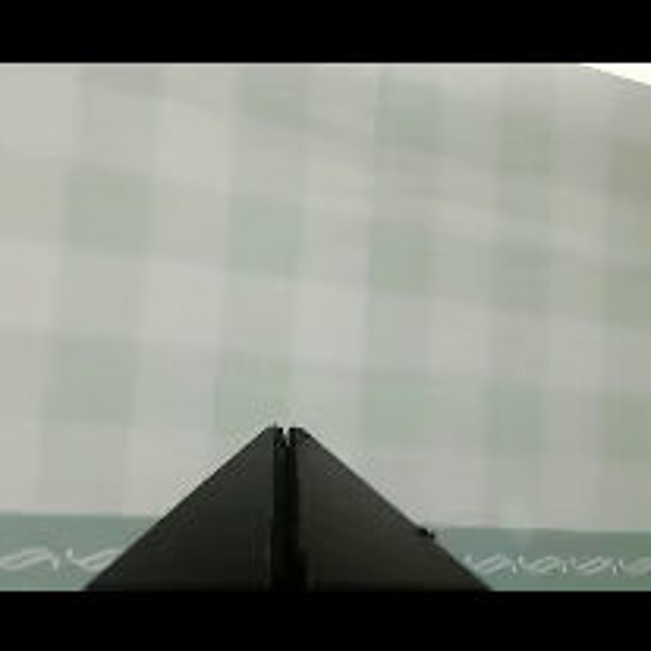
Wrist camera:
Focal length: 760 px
Seen from the camera, the spot at pixel column 567, row 463 lies at a depth of 0.442 meters.
Seen from the camera, the spot at pixel column 595, row 312 lies at a depth of 0.462 meters.
Seen from the camera, the spot at pixel column 586, row 168 lies at a depth of 0.469 meters.
Seen from the camera, the spot at pixel column 567, row 168 lies at a depth of 0.464 meters.
